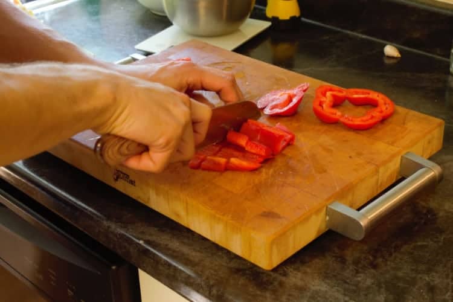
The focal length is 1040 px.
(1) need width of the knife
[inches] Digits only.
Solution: 1.7
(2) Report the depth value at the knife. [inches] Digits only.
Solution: 42.7
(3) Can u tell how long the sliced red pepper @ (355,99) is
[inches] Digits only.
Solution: 3.5
